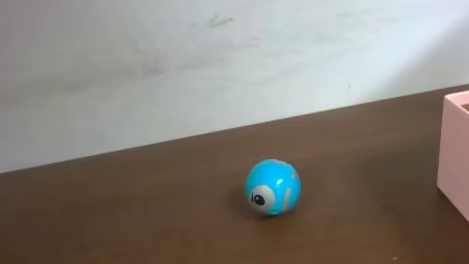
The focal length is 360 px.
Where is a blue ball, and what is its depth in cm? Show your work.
Position in the image: (272, 181)
Opposite edges: (247, 179), (299, 196)
Size in the image = √((299 - 247)² + (196 - 179)²) = 55 px
Real size ≈ 5.8 cm
Depth = focal length × real size / size in the image = 360 × 5.8 / 55 = 38.0 cm
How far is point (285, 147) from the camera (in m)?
0.530
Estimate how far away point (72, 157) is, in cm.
64.4
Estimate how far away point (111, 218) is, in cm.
45.4
